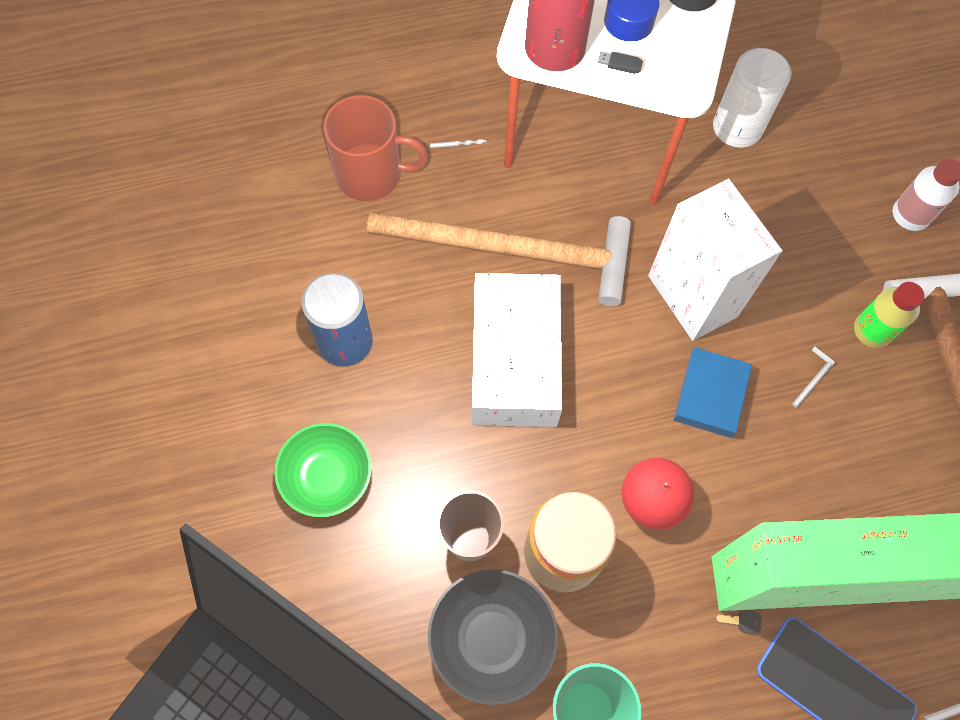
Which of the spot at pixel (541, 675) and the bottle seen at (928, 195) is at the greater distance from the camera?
bottle seen at (928, 195)

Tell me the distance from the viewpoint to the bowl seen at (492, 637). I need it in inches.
39.6

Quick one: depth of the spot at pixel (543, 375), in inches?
41.2

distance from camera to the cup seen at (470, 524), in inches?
41.3

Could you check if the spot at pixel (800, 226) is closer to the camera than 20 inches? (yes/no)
no

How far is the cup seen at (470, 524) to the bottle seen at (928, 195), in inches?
26.3

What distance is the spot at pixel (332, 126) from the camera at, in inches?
45.1

